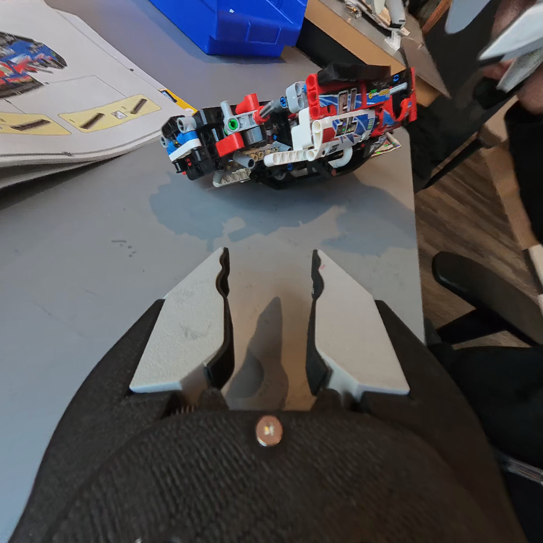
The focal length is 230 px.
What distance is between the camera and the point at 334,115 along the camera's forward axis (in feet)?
0.508

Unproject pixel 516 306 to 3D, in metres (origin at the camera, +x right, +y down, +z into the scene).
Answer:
(0.402, 0.057, 0.374)

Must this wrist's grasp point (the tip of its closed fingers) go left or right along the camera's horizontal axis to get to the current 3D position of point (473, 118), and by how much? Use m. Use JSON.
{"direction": "right", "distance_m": 0.892}

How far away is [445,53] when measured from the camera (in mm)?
967

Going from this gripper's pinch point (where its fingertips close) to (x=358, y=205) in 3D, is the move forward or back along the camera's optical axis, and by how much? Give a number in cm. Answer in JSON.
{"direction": "forward", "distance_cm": 15.1}

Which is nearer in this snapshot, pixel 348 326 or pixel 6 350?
pixel 348 326

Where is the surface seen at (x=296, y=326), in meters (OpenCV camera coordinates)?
(0.020, 0.044, 0.183)

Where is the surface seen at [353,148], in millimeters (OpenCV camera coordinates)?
(74, -111, 205)

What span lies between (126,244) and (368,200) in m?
0.296

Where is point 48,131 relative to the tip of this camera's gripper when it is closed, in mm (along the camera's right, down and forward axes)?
(-161, -87, 13)

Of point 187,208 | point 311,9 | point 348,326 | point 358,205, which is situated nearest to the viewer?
point 348,326

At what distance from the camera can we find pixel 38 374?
0.370 feet

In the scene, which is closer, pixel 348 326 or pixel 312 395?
pixel 348 326

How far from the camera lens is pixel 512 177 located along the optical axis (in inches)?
120.11

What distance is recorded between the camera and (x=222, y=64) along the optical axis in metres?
0.338

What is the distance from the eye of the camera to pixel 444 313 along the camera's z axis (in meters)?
1.404

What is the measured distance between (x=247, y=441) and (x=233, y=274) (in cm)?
14.1

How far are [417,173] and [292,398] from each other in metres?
1.172

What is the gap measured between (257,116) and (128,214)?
0.383 ft

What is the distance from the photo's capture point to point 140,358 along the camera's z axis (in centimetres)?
6.9

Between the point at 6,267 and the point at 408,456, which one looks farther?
the point at 6,267

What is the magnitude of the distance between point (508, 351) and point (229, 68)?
517mm

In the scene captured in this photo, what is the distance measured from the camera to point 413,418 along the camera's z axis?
0.181ft

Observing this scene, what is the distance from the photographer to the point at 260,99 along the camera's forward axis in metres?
0.334

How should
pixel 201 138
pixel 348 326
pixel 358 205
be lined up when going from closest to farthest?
pixel 348 326, pixel 201 138, pixel 358 205

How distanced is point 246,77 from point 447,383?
1.461 ft

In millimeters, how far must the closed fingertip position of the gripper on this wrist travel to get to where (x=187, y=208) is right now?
92
